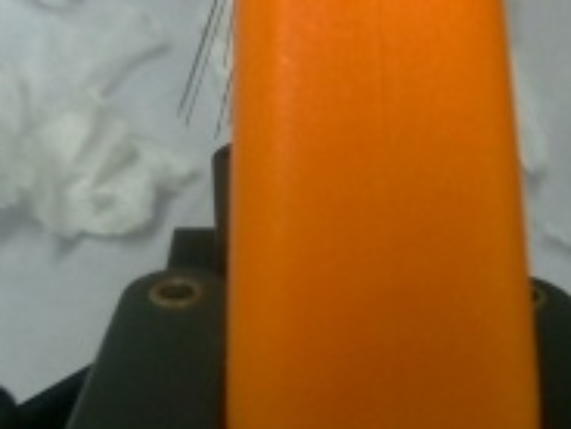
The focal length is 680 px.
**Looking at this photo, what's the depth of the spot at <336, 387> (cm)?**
6.0

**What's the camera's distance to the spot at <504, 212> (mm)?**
66

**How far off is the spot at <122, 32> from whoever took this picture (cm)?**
22.2

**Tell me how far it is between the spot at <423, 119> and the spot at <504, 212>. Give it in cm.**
1.2

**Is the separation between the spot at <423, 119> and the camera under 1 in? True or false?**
False.

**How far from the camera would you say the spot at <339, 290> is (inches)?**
2.5

